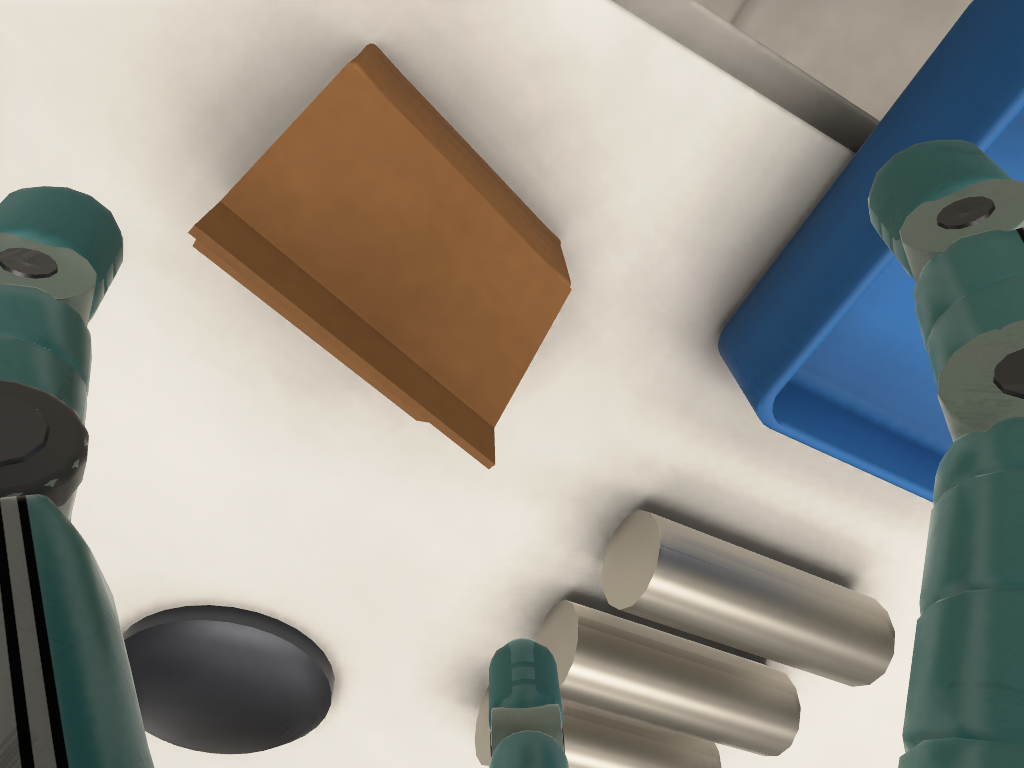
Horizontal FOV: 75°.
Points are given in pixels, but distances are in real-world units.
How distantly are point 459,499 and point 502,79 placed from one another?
157 mm

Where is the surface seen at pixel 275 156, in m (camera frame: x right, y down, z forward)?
(-0.049, -0.047, 0.138)

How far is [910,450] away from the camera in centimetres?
24.2

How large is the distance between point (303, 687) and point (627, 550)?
0.167m

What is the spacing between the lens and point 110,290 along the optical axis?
21.5 centimetres

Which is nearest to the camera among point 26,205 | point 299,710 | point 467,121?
point 26,205

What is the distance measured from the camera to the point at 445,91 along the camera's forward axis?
187mm

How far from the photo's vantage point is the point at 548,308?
0.177m

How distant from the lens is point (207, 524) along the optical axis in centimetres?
27.1

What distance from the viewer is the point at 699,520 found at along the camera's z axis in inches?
11.06

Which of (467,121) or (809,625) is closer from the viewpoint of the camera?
(467,121)

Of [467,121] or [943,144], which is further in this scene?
[467,121]

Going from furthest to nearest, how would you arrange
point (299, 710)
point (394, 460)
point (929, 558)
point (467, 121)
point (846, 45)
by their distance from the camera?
point (846, 45)
point (299, 710)
point (394, 460)
point (467, 121)
point (929, 558)

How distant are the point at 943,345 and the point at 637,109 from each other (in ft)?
0.445

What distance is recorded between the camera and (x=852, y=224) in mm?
186

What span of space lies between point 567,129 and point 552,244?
33 mm

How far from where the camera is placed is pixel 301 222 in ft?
0.459

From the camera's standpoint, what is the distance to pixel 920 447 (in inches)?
9.91

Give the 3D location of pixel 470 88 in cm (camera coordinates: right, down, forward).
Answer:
(-1.2, -8.3, 18.7)

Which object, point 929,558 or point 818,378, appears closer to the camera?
point 929,558

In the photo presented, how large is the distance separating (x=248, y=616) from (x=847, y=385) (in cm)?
26.7

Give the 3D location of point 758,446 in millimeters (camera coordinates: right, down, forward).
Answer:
(97, 24, 261)

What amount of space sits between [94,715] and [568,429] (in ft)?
0.682
